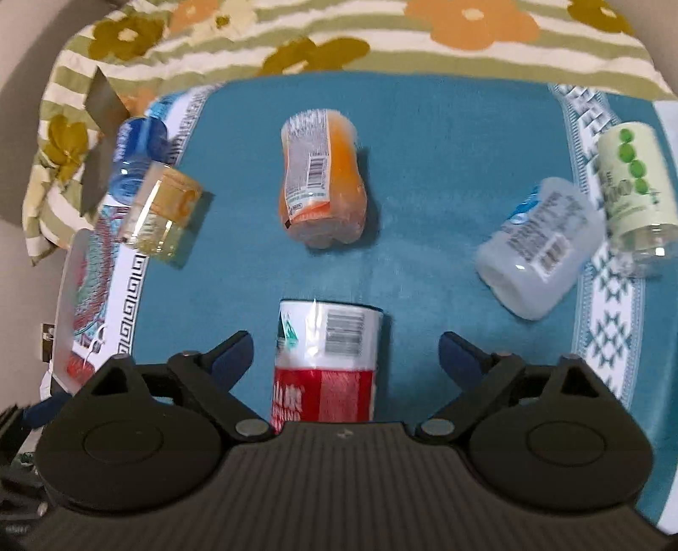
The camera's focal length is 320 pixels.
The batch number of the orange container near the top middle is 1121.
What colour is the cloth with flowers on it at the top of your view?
It has green and cream stripes with orange and mustard-yellow flowers.
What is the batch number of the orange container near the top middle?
Its batch number is 1121.
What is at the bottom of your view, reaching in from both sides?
A black two-fingered gripper
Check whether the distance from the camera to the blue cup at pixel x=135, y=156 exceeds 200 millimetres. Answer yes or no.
yes
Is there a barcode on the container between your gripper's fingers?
Yes, there is.
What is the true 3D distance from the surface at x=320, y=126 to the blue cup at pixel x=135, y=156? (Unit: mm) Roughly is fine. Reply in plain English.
roughly 200 millimetres
